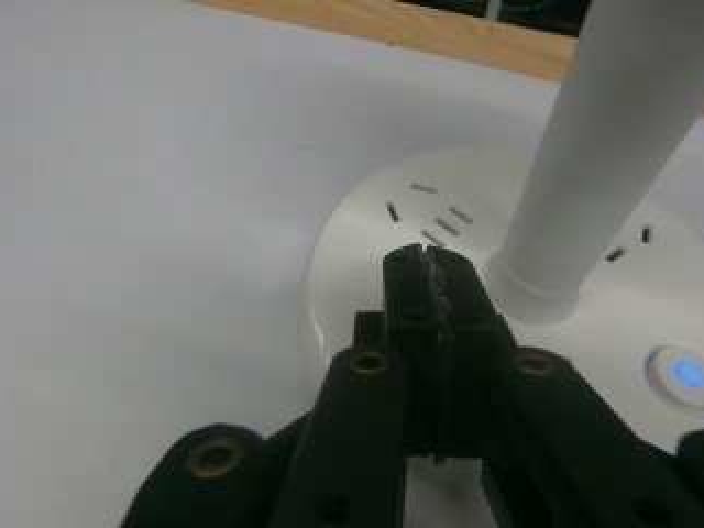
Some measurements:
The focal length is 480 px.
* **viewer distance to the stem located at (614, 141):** 77 millimeters
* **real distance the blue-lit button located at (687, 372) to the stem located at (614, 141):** 64 millimeters
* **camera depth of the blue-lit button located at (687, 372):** 106 millimeters
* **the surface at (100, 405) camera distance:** 132 millimeters
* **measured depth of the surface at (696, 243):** 132 millimeters
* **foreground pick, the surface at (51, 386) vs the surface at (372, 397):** The surface at (372, 397)
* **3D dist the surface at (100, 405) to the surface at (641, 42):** 146 millimeters
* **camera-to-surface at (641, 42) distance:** 65 millimeters
